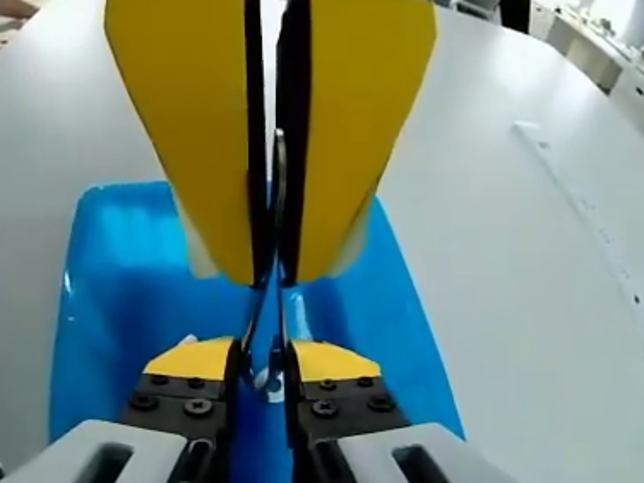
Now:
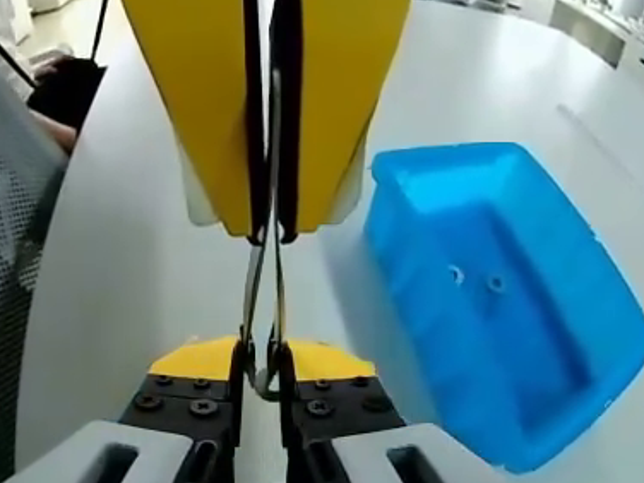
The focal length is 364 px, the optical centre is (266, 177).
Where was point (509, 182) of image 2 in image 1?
hidden
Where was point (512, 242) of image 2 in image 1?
[337, 327]
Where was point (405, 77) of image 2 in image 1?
hidden
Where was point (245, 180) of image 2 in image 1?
moved
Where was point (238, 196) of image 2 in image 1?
moved
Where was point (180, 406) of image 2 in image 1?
on the gripper
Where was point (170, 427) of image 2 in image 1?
on the gripper
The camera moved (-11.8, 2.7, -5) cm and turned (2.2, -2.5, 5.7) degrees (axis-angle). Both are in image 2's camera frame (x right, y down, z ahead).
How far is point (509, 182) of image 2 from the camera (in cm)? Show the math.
In image 1: hidden, so can't triangulate
Depth by eye ≈ 20.7 cm
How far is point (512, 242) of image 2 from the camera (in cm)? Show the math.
In image 1: (337, 327)
Lens distortion: too large to triangulate
Depth by eye ≈ 20.0 cm
